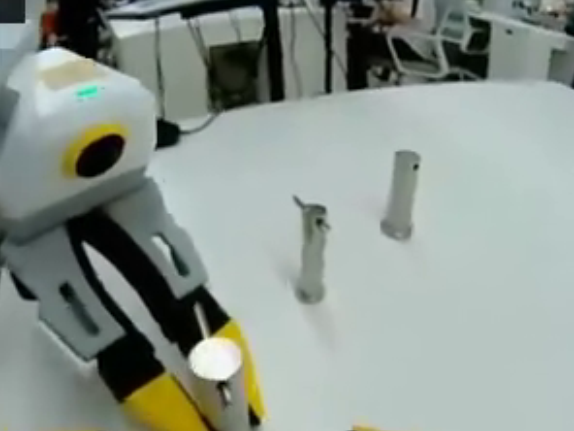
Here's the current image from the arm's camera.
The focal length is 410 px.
(1) i need the depth for the spot at pixel (x=0, y=311)
No need to be exact.
Solution: 238 millimeters
(2) i need the depth for the spot at pixel (x=516, y=288)
No need to be exact.
Solution: 258 millimeters
(3) i need the depth for the spot at pixel (x=64, y=90)
No need to be exact.
Solution: 124 millimeters
